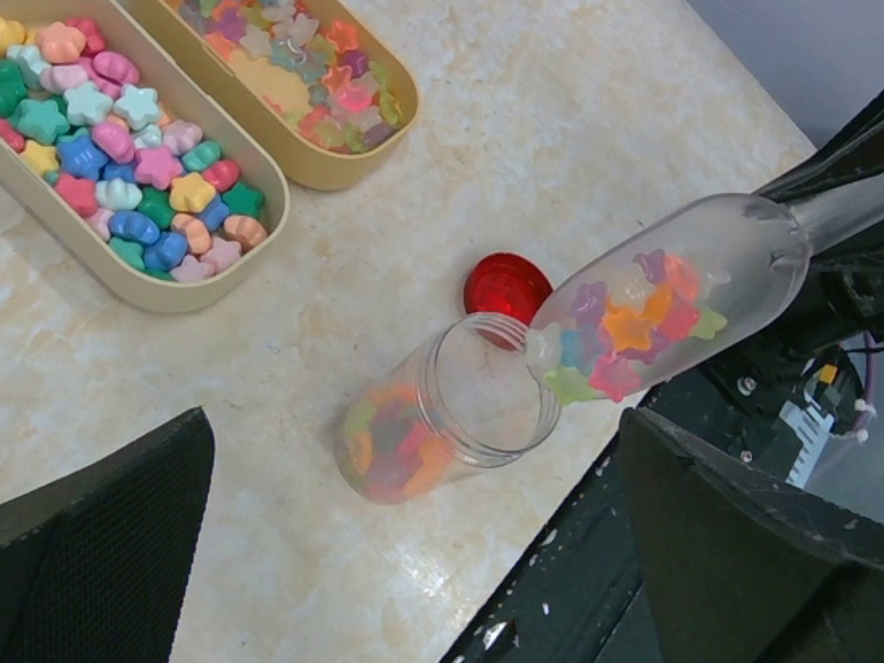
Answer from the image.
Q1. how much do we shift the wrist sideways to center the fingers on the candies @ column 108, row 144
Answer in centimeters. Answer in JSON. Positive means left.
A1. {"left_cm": 15.3}

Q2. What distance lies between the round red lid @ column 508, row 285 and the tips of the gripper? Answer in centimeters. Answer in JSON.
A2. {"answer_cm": 31.7}

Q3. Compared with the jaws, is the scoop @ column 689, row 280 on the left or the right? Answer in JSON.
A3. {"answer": "right"}

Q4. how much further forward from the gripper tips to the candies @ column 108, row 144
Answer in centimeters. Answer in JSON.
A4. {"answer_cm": 21.3}

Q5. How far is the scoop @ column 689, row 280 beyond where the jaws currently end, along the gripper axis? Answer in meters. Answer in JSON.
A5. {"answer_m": 0.102}

